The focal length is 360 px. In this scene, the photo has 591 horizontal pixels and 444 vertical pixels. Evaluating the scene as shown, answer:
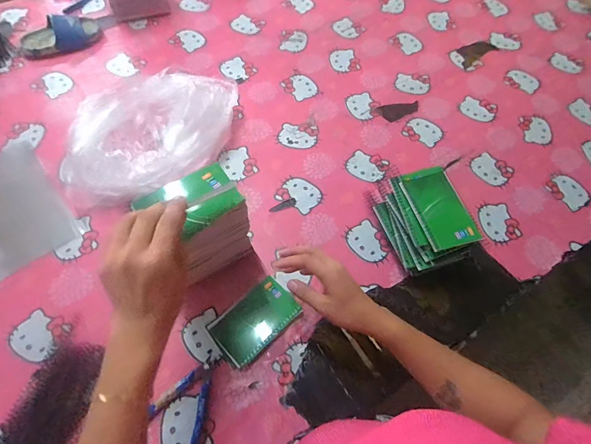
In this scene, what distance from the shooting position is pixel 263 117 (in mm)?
795

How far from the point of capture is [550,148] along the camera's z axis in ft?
2.591

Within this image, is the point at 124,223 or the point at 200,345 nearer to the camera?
the point at 124,223

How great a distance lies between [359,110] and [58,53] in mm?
726

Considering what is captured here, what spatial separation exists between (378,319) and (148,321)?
280mm

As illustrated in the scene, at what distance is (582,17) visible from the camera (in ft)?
3.473

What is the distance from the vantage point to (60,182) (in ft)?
2.288

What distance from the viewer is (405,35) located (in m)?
0.952

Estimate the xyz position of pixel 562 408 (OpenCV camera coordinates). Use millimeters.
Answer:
(1093, 764, 1472)

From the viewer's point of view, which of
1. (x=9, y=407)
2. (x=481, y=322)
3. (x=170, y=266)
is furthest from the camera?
(x=481, y=322)

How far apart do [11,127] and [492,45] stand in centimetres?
117.1

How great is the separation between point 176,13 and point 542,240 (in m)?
1.020

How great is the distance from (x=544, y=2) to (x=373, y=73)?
75.6 cm

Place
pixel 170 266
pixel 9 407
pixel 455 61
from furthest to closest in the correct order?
pixel 455 61, pixel 9 407, pixel 170 266

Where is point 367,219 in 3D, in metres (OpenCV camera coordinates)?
(0.136, -0.005, 0.680)

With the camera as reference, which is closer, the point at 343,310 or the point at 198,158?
the point at 343,310

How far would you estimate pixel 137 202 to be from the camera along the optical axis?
2.254 feet

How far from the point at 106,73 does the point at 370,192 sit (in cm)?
67.4

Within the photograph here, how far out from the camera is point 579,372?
152.1 centimetres

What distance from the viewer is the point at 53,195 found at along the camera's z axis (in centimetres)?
69.4

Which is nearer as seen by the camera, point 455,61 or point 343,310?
point 343,310

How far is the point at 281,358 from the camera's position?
0.562 metres

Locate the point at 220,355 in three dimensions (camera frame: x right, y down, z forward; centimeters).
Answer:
(-11.6, 20.7, 55.8)
